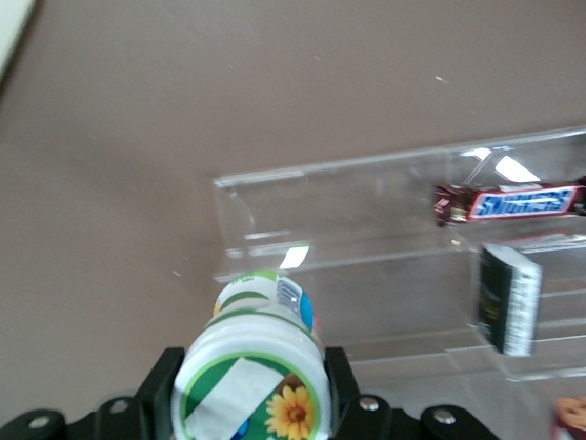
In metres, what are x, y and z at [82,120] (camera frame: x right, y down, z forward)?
(-0.225, -0.106, 0.425)

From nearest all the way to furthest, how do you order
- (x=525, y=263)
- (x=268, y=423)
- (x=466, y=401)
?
(x=268, y=423) < (x=525, y=263) < (x=466, y=401)

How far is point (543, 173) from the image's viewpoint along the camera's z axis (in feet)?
1.39

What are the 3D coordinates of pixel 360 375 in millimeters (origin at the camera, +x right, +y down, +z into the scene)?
(69, 161, 419)

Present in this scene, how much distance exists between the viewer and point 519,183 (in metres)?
0.43

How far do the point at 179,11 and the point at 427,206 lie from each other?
0.32 metres

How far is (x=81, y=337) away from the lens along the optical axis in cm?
47.9

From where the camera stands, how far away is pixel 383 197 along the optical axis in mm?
433

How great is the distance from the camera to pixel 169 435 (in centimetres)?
12.5

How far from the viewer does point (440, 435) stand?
93mm

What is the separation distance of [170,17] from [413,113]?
263mm

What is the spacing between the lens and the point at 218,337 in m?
0.13

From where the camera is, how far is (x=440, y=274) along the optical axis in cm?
44.5

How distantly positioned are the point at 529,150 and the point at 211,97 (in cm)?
33.0

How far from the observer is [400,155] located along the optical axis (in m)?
0.42

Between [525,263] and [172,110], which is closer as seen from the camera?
[525,263]

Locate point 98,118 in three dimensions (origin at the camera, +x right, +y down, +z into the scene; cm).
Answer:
(-20.7, -10.8, 42.4)

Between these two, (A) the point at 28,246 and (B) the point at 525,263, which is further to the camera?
(A) the point at 28,246

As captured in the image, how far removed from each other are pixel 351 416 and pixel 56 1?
1.564 feet

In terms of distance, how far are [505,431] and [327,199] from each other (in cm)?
26.4

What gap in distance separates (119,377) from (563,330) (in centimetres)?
50.7

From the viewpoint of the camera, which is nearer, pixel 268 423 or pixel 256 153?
pixel 268 423

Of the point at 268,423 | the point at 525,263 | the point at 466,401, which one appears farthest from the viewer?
the point at 466,401
